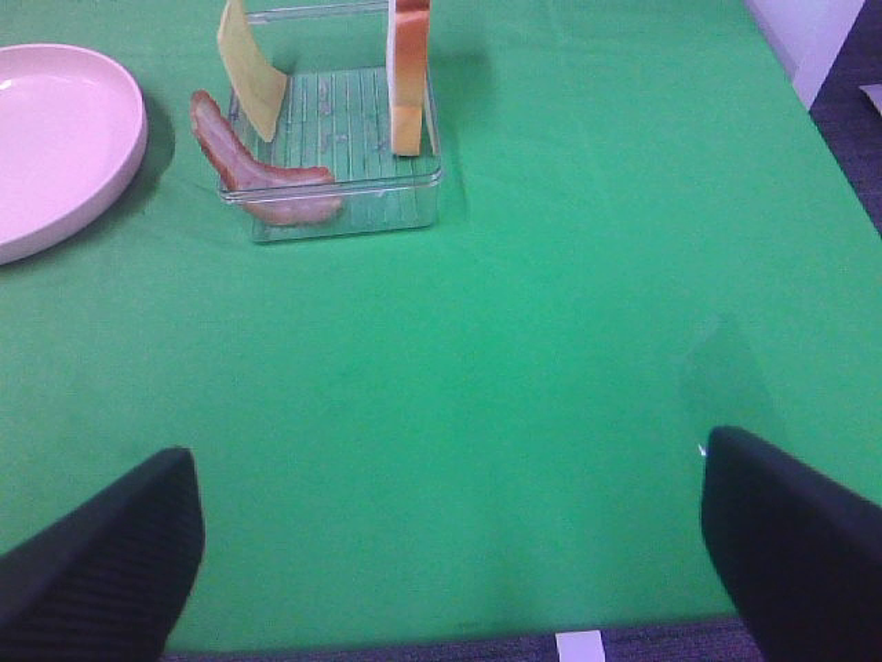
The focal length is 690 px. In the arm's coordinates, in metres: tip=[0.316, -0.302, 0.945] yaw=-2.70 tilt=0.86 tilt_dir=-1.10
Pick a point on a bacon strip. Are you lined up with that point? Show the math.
Bacon strip: pixel (240, 171)
Spot straight below the gripper: (445, 608)
Error right in the picture ≈ -0.123 m
Error up in the picture ≈ 0.242 m
Picture right, in the arm's axes = (cos(yaw), sin(yaw)) = (cos(-2.70), sin(-2.70)) = (-0.904, -0.427)
Picture up, in the arm's axes = (-sin(yaw), cos(yaw)) = (0.427, -0.904)
Move = error right · picture right + error up · picture up = -0.123 · (-0.904, -0.427) + 0.242 · (0.427, -0.904) = (0.215, -0.166) m
New position = tip + move = (0.316, -0.302) + (0.215, -0.166) = (0.531, -0.468) m
Distance to move = √(0.215² + (-0.166)²) = 0.272 m
Lined up (within 0.02 m)? 0.272 ≥ 0.02, so no
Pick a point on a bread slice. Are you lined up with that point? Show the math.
Bread slice: pixel (408, 58)
Spot straight below the gripper: (445, 608)
Error right in the picture ≈ -0.021 m
Error up in the picture ≈ 0.303 m
Picture right, in the arm's axes = (cos(yaw), sin(yaw)) = (cos(-2.70), sin(-2.70)) = (-0.904, -0.427)
Picture up, in the arm's axes = (-sin(yaw), cos(yaw)) = (0.427, -0.904)
Move = error right · picture right + error up · picture up = -0.021 · (-0.904, -0.427) + 0.303 · (0.427, -0.904) = (0.148, -0.265) m
New position = tip + move = (0.316, -0.302) + (0.148, -0.265) = (0.464, -0.567) m
Distance to move = √(0.148² + (-0.265)²) = 0.304 m
Lined up (within 0.02 m)? 0.304 ≥ 0.02, so no
